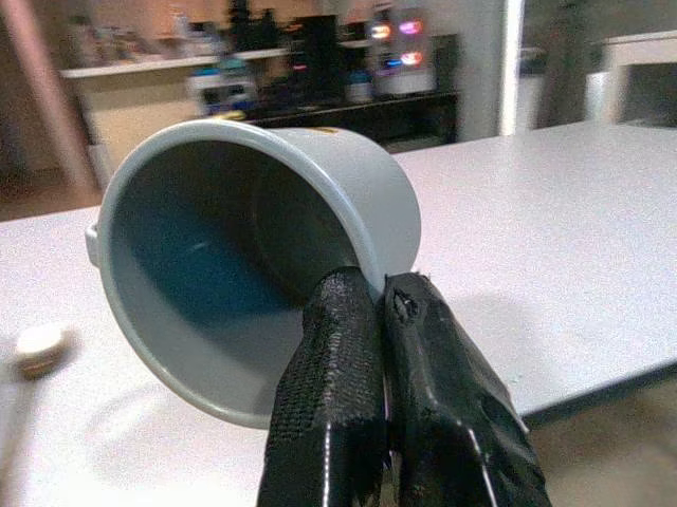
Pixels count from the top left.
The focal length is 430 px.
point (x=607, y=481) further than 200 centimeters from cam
no
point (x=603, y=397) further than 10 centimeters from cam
yes
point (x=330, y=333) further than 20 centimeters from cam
no
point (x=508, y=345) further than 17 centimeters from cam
yes
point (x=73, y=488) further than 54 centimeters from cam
no
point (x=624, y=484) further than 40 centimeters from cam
yes
